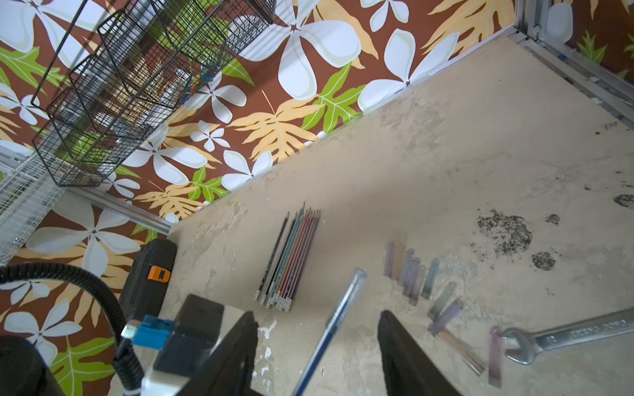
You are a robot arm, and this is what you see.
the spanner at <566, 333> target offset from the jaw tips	23.7 centimetres right, 11.4 centimetres down, 7.4 centimetres forward
